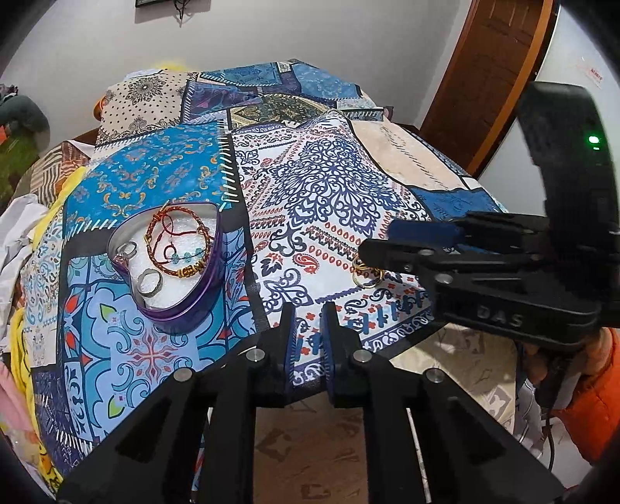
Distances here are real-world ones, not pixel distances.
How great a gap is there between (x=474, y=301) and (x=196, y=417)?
0.337 feet

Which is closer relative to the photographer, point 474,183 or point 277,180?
point 277,180

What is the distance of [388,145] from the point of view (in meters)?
0.33

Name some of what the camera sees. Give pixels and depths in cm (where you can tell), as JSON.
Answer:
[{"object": "purple heart-shaped tin", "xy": [182, 306], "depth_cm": 12.7}, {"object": "wooden door", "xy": [488, 74]}]

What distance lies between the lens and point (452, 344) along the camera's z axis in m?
0.11

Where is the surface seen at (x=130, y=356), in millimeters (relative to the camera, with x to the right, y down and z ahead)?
(-128, 76, 121)

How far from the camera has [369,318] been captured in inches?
5.15

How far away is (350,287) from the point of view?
14.8cm

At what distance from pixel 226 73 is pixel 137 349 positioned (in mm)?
738

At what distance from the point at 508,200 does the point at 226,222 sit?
4.209 feet

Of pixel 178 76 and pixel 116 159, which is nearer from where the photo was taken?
pixel 116 159

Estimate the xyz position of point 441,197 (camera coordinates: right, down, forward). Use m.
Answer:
(0.158, -0.064, 0.252)

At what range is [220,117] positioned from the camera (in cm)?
36.5

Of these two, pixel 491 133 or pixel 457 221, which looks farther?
pixel 491 133

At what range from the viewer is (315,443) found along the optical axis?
0.285 ft

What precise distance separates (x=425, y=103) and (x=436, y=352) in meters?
2.37

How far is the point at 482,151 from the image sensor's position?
0.93 meters

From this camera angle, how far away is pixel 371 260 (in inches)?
5.73
